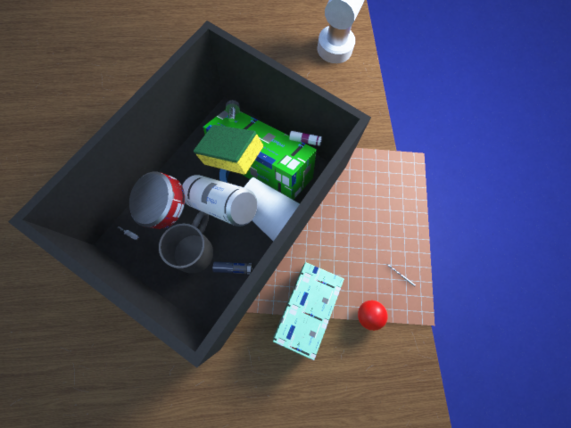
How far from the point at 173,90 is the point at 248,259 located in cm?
30.5

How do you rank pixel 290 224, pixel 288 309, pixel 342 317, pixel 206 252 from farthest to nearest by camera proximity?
pixel 342 317 → pixel 206 252 → pixel 288 309 → pixel 290 224

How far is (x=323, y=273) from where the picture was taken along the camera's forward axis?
500 mm

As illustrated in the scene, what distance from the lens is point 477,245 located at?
1.534 m

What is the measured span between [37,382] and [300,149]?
0.555 m

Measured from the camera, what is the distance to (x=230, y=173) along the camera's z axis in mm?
612

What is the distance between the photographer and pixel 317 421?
1.653ft

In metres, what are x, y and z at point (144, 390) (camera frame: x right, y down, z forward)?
(-0.222, 0.280, 0.507)

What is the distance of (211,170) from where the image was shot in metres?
0.612

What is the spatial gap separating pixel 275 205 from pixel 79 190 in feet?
0.924

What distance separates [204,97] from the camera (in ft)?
1.969

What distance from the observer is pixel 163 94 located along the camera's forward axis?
0.497 metres

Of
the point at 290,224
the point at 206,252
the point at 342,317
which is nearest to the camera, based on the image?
the point at 290,224

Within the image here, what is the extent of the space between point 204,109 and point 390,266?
457mm

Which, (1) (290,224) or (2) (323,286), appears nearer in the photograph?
(1) (290,224)

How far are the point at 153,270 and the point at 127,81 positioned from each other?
1.324 feet

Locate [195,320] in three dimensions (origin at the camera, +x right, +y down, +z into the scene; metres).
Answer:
(-0.149, 0.178, 0.534)

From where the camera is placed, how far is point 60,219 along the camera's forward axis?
46.0 cm

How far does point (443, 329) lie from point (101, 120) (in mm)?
1494

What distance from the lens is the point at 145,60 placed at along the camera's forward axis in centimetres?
68.5

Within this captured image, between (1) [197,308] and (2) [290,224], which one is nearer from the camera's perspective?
(2) [290,224]

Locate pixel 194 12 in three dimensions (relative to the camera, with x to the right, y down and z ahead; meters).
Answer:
(-0.205, -0.458, 0.727)
